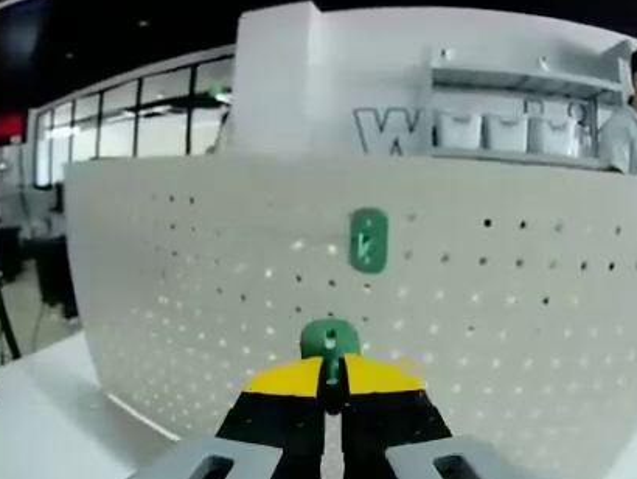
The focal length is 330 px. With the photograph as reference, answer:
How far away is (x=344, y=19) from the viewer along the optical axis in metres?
2.456

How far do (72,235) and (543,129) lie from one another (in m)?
2.258

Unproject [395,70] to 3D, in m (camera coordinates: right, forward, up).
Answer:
(0.633, 2.416, 1.384)

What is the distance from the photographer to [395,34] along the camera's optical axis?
2.339 meters

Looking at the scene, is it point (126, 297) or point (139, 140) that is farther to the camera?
point (139, 140)

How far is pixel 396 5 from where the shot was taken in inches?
88.04

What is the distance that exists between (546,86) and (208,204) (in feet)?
8.412

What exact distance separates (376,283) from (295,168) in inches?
3.91

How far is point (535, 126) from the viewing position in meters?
1.670

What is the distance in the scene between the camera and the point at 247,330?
0.902 ft

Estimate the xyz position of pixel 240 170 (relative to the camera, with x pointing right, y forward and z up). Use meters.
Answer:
(-0.061, 0.247, 0.053)

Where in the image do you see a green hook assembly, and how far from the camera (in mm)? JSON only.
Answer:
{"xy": [330, 342], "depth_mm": 125}

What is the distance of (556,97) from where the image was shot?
1959 millimetres

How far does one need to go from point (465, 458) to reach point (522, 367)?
201 mm

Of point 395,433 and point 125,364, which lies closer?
point 395,433

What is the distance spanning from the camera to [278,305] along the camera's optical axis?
258 mm

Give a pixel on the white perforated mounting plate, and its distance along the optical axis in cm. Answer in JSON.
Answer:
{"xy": [482, 316], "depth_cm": 20.5}

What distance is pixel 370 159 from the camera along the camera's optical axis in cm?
21.2

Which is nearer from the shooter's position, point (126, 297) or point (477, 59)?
point (126, 297)
